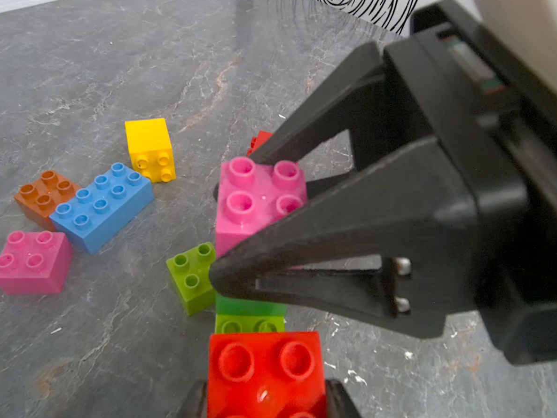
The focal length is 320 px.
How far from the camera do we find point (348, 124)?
11.8 cm

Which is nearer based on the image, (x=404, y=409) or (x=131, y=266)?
(x=404, y=409)

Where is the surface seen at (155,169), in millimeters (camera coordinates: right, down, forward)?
(-100, -29, 256)

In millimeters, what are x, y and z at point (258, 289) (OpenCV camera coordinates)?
(-7, 27, 111)

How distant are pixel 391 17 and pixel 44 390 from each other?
0.69 m

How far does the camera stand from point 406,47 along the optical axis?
0.346 feet

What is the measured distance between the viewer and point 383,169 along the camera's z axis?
0.08 metres

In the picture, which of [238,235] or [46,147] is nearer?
[238,235]

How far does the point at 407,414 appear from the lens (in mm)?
181

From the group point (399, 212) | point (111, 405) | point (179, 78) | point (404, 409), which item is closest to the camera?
point (399, 212)

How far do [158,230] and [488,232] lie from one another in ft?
0.71

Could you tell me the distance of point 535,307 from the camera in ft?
0.23

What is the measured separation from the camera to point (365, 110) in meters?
0.12

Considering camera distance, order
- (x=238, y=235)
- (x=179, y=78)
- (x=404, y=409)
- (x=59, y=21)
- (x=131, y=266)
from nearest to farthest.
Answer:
(x=238, y=235)
(x=404, y=409)
(x=131, y=266)
(x=179, y=78)
(x=59, y=21)

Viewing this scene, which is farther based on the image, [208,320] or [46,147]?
[46,147]

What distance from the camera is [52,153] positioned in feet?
0.88

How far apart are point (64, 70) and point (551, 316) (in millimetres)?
440

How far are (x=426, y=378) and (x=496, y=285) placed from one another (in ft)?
0.48

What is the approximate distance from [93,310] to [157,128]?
142 mm

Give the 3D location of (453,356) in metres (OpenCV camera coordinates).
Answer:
(0.115, 0.091, 0.209)

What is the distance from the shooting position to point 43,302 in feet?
0.62

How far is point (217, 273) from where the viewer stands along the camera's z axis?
0.11 meters

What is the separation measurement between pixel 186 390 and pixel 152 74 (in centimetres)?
32.8
